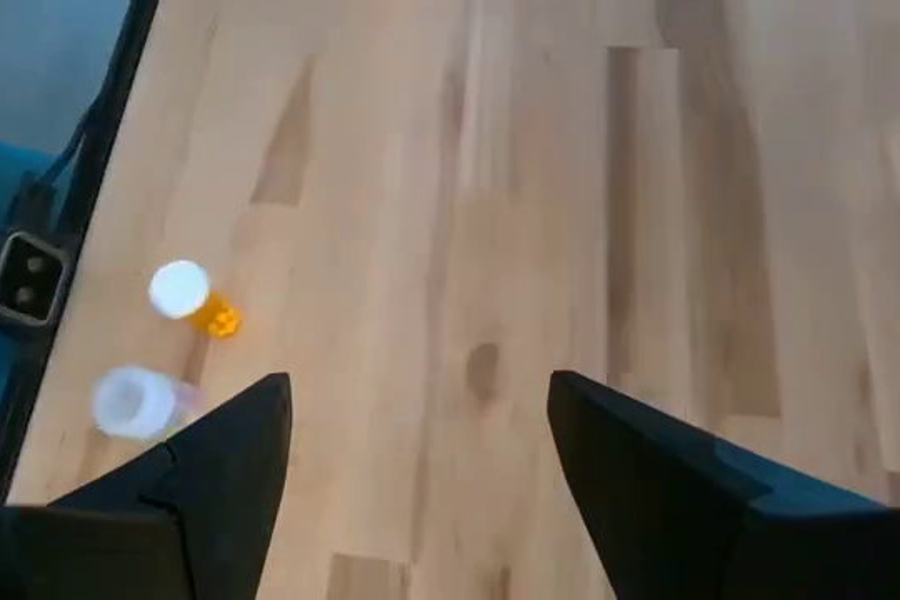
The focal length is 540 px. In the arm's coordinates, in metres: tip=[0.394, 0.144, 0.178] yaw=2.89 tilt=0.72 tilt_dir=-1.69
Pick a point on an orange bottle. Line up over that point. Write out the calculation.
Orange bottle: pixel (192, 297)
Where the gripper would land: (435, 458)
Offset right in the image ≈ -0.112 m
Offset up in the image ≈ 0.068 m
Image right, in the arm's axes = (cos(yaw), sin(yaw)) = (cos(2.89), sin(2.89)) = (-0.969, 0.249)
Image up, in the arm's axes = (-sin(yaw), cos(yaw)) = (-0.249, -0.969)
Move = offset right × image right + offset up × image up = -0.112 × (-0.969, 0.249) + 0.068 × (-0.249, -0.969) = (0.092, -0.094) m
Target = tip + move = (0.394, 0.144) + (0.092, -0.094) = (0.486, 0.050) m
Length of the move = √(0.092² + (-0.094)²) = 0.132 m
Lined up already (within 0.02 m)? 0.132 ≥ 0.02, so no
